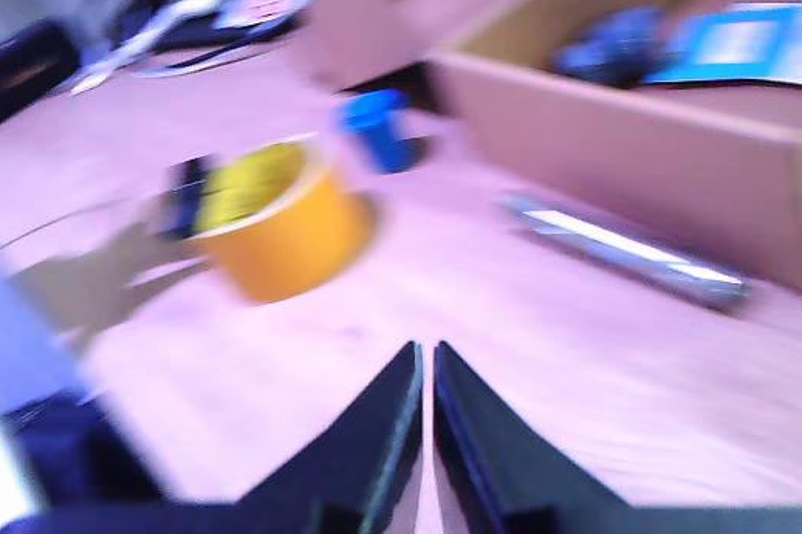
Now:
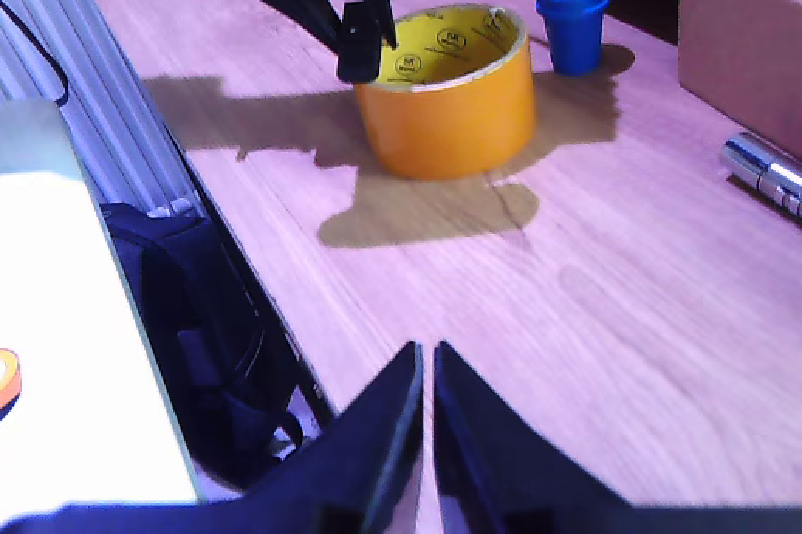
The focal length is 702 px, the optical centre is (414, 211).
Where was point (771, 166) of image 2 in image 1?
[541, 213]
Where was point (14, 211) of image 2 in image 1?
out of view
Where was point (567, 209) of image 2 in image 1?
[397, 293]
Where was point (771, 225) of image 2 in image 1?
[552, 262]
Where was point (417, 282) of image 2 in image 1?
[276, 396]
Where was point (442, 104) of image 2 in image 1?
[271, 231]
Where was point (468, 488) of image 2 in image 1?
on the gripper
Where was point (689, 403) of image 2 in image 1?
hidden
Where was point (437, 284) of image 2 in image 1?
[293, 392]
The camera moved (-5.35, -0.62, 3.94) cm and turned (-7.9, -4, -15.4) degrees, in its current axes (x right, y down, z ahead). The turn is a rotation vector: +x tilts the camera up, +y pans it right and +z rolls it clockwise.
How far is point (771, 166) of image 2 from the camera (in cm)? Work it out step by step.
In image 1: (541, 213)
Lens distortion: small
With the camera's turn undone = (541, 213) rotated by (7.9, 4, 15.4) degrees = (601, 157)
Disparity in x = 601 - 771 = -170 px
Pixels from centre = 601 - 414 = 187 px
Depth = (focal length * move right - pixels from centre * move ahead) / disparity = (702 * (-5.35) - 187 * 3.94) / (-170) = (-3755.7 - 736.78) / (-170) = -4492.48 / (-170) = 26.4 cm
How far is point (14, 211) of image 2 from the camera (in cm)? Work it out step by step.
In image 1: out of view, so can't triangulate
Depth by eye ~ 39.7 cm
